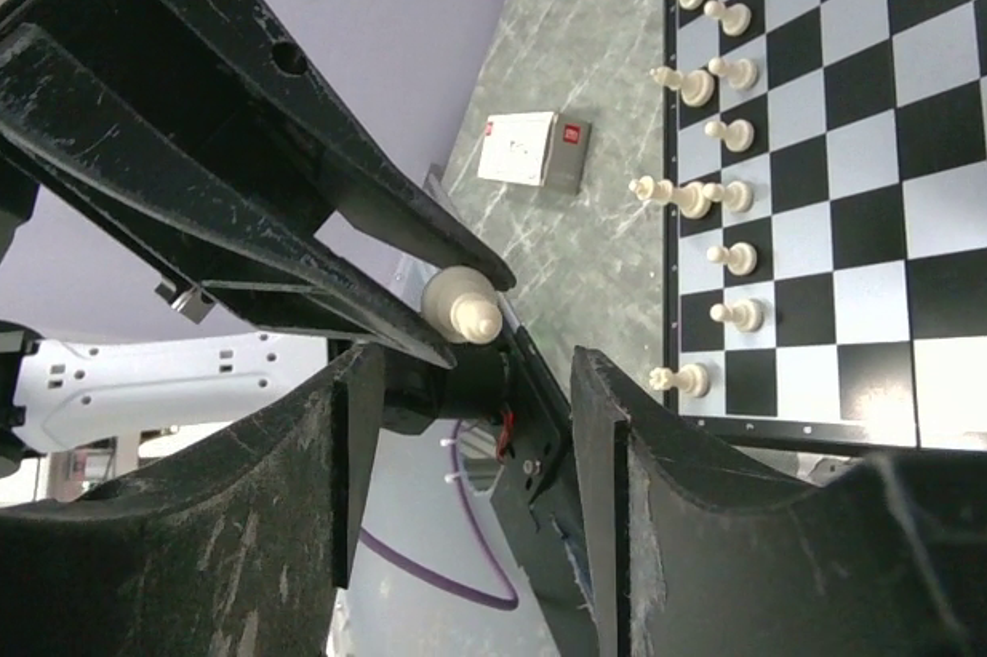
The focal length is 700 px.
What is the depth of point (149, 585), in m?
0.05
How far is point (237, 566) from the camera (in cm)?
6.8
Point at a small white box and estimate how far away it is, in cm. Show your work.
Location: (531, 141)
Endpoints: (528, 184), (539, 113)
Size in pixels = √((539 − 528)² + (184 − 113)²) = 72 px
Real size ≈ 5.2 cm
Distance = focal length × real size ÷ size in pixels = 700 × 5.2 ÷ 72 = 50.6 cm
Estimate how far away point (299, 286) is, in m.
0.18
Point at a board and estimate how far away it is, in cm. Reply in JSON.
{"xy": [963, 333], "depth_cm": 24.7}
